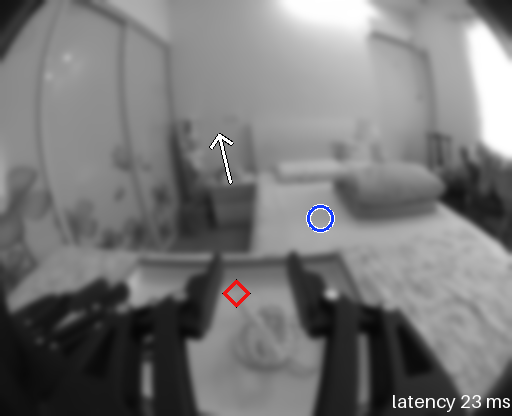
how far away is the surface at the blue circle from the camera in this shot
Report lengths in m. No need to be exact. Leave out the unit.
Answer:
1.1
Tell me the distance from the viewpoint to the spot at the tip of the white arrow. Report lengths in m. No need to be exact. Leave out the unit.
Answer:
2.1
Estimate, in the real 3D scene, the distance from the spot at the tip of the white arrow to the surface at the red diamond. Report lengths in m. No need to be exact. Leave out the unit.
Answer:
2.1
